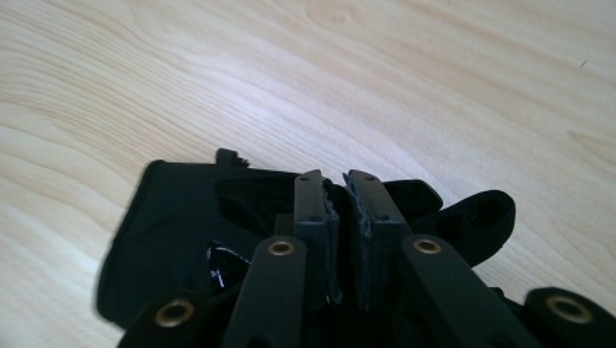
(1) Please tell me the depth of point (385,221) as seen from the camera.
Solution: It's 7.7 cm away.
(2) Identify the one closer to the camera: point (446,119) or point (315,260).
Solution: Point (315,260), I think.
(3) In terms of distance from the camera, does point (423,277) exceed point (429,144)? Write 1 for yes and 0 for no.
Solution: 0
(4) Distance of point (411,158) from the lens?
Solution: Depth: 18.1 cm.
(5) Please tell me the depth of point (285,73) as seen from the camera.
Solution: It's about 20.3 cm away.
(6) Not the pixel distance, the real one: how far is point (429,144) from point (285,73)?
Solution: My estimate is 9.9 cm.
